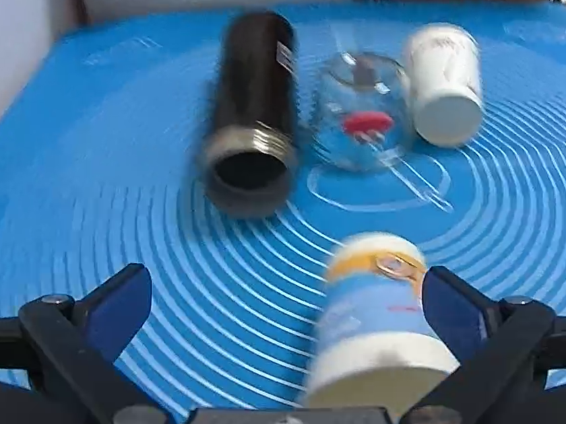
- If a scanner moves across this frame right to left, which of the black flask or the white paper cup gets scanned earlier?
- The white paper cup
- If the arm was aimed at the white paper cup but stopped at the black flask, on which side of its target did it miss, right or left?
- Left
